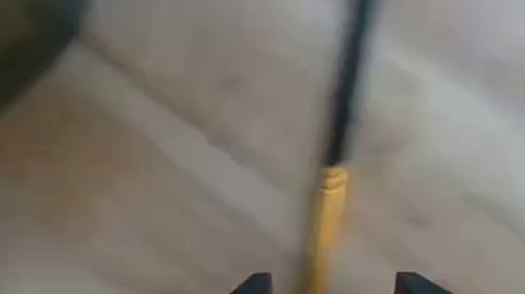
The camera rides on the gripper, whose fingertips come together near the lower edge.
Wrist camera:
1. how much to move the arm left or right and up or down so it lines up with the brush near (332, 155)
left by 0.00m; up by 0.02m
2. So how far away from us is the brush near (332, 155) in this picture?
0.13m
